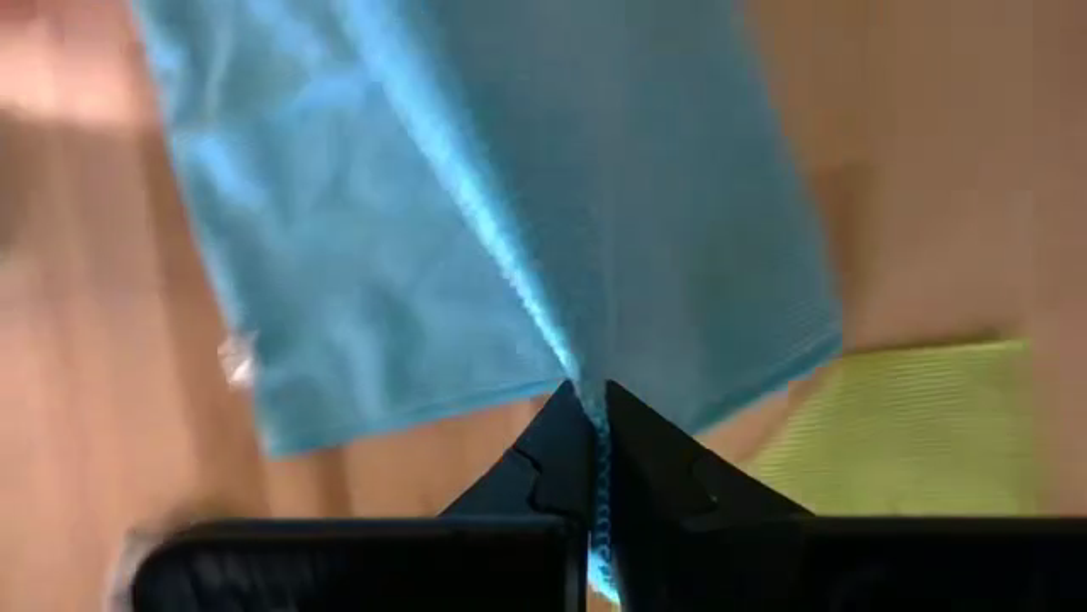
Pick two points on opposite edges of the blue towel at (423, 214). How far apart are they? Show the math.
Real size ≈ 25.1 cm
Edges: (194, 227), (805, 194)
Apparent size = √((805 − 194)² + (227 − 194)²) = 612 px
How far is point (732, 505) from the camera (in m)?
0.060
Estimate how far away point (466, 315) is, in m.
0.217
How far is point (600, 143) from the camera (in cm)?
19.0
